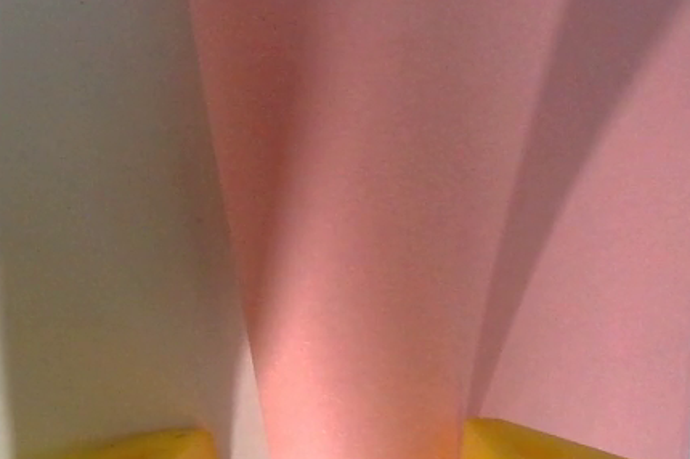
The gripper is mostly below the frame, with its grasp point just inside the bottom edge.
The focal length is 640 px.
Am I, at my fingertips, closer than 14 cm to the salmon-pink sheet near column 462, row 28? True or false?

true

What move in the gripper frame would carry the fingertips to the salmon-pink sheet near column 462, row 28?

1.8 cm to the right, 5.7 cm up and 2.1 cm forward

